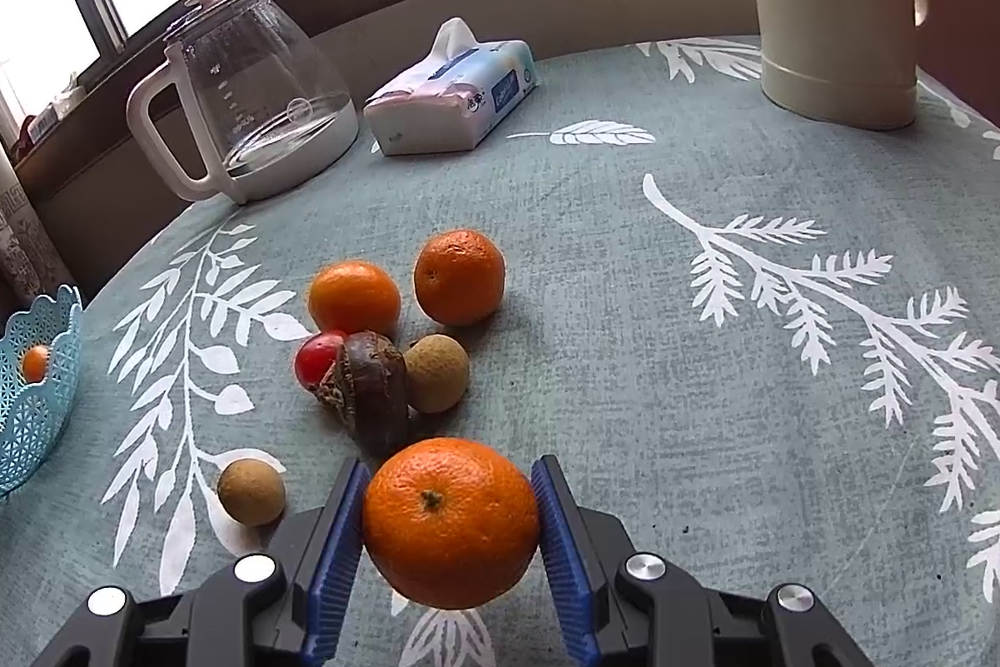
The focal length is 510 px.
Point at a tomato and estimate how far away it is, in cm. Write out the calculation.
Pixel: (317, 357)
Endpoints: (299, 382), (332, 332)
Size in pixels = √((332 - 299)² + (382 - 332)²) = 60 px
True size ≈ 2.5 cm
Distance from the camera = focal length · true size / size in pixels = 510 · 2.5 / 60 = 21.2 cm
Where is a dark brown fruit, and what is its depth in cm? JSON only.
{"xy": [371, 382], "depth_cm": 16.1}
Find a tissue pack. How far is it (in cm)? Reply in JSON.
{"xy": [450, 91], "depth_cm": 32.9}
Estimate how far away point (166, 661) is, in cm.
5.8
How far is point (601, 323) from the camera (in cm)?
18.8
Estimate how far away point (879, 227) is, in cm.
16.5
